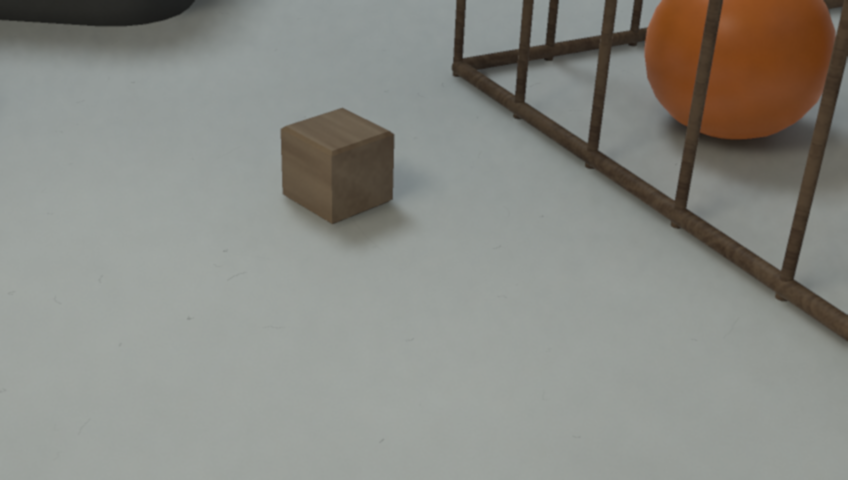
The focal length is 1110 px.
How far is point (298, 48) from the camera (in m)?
0.494
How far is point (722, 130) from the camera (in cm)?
40.8
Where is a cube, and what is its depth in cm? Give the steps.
Location: (337, 164)
Opposite edges: (282, 167), (393, 164)
Span in the image = sqrt((393 - 282)**2 + (167 - 164)**2) = 111 px
True span ~ 3.7 cm
Depth = focal length * true span / span in the image = 1110 * 3.7 / 111 = 37.0 cm
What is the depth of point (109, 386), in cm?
28.1
